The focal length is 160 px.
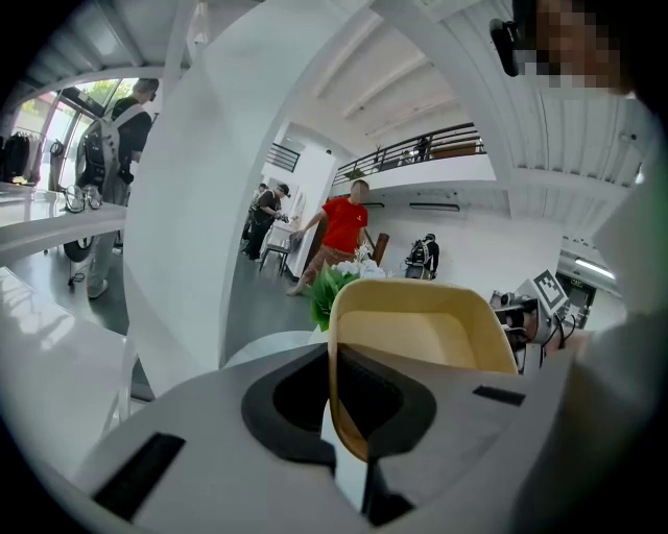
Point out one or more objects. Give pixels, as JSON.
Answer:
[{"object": "tan container", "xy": [418, 326]}]

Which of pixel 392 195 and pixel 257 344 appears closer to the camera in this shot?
pixel 257 344

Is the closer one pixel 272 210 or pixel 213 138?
pixel 213 138

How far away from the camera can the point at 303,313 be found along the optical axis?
5.971ft

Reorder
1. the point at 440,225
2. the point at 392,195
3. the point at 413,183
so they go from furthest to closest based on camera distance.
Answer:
the point at 392,195 → the point at 440,225 → the point at 413,183

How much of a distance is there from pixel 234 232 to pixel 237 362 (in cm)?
34.9

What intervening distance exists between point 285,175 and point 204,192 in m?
5.199

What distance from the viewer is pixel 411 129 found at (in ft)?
10.296

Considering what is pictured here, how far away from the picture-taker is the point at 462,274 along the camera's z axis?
7.944ft

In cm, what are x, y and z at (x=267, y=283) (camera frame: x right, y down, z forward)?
(-94.2, 22.7, 216.9)

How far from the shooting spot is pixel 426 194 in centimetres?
304.5

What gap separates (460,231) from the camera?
2.523 meters

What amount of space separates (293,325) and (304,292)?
0.760m

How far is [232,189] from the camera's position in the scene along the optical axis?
8.55 inches

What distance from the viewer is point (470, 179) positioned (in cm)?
158.7

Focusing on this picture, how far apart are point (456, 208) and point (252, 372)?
3.470 metres

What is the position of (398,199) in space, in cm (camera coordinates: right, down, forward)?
(164.2, -172.3, 368.2)

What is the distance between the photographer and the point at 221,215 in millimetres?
223
